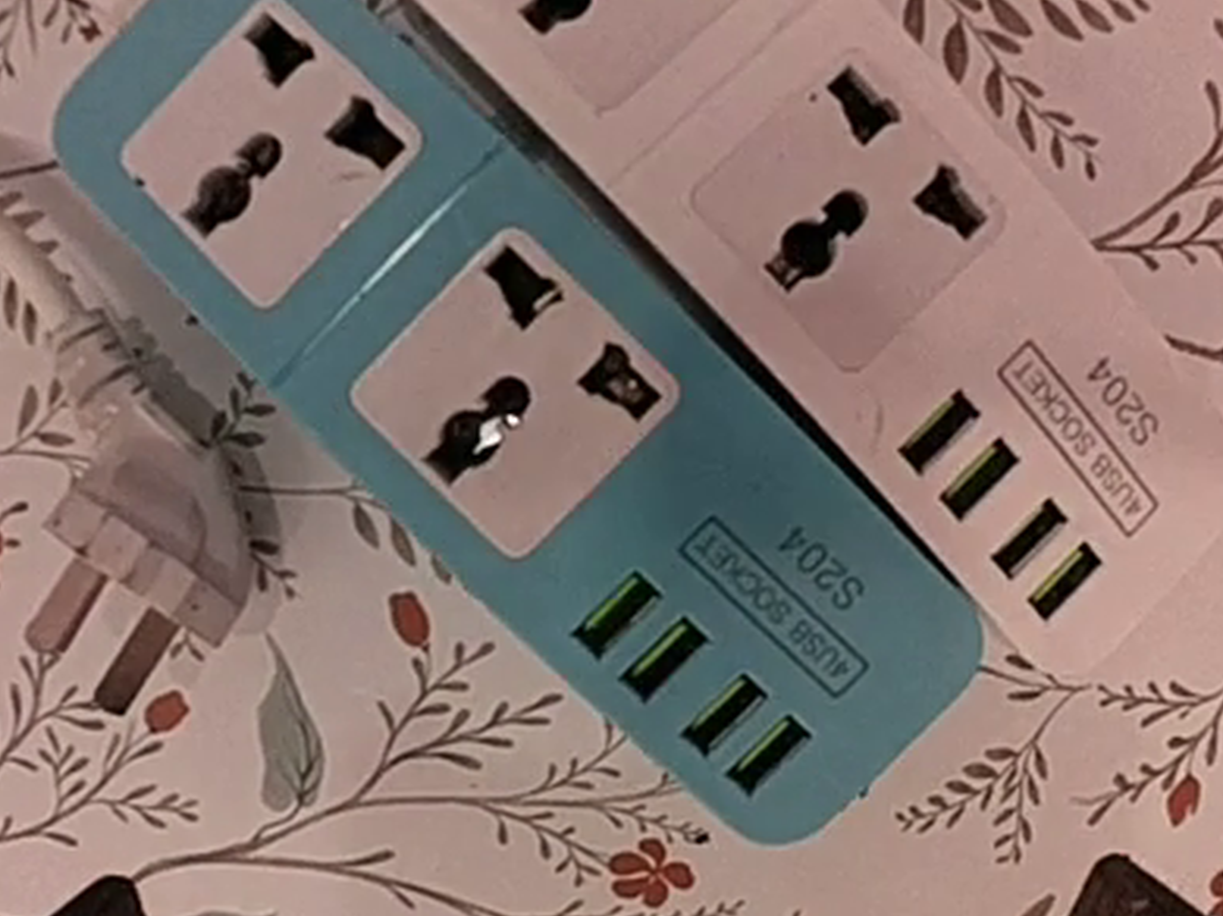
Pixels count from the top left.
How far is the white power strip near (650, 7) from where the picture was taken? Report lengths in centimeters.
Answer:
14.3cm
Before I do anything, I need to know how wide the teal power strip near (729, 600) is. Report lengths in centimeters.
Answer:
4.9cm
